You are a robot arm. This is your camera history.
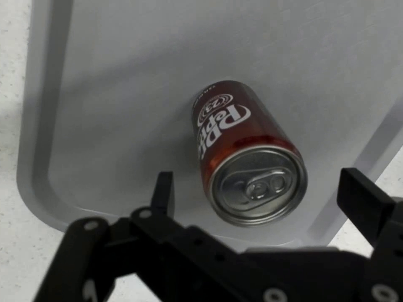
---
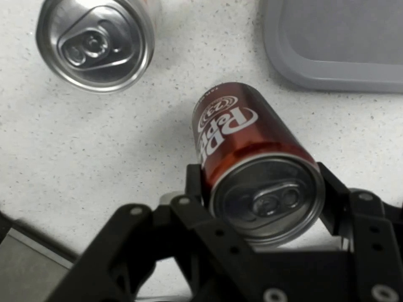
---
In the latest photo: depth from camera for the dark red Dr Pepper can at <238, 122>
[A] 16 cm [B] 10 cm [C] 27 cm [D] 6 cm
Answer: A
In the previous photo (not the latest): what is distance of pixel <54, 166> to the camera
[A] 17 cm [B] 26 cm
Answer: B
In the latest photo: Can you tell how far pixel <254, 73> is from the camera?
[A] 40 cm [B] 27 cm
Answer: B
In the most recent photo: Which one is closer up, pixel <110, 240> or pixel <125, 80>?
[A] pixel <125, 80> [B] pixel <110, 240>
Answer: B
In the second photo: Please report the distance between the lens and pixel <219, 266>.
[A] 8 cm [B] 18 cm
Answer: A
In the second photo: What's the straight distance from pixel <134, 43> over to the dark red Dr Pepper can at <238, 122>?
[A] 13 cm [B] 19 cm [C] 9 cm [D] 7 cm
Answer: D
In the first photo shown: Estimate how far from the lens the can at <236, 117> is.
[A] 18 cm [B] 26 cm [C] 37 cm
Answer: A
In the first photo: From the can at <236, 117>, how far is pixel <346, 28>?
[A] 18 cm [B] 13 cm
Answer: B
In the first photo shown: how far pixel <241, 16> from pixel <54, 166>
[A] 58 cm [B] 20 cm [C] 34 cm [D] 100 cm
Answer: B
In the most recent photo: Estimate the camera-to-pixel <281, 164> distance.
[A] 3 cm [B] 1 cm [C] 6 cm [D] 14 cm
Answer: D
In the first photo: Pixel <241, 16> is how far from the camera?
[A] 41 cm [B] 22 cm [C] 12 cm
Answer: B
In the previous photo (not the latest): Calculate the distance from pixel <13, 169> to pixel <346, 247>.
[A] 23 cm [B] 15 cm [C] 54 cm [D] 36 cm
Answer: D
